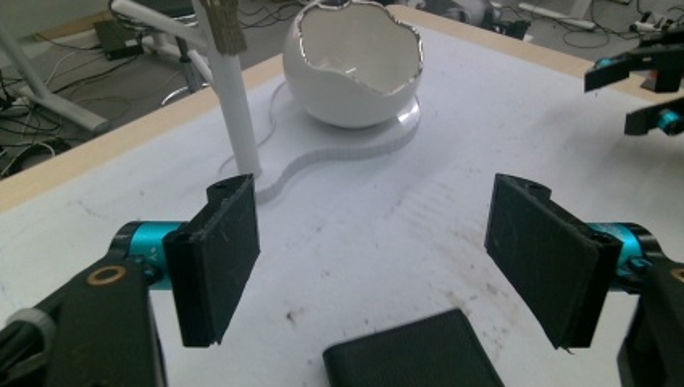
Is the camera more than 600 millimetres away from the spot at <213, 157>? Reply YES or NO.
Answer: NO.
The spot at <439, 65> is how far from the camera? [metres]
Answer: I'd say 0.485 metres.
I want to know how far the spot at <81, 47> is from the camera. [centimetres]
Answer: Looks like 184.1 centimetres.
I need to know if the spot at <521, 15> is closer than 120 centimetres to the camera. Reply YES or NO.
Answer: NO.
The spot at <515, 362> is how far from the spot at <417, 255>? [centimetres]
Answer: That's roughly 9.3 centimetres.
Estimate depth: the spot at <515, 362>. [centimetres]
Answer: 21.9 centimetres.
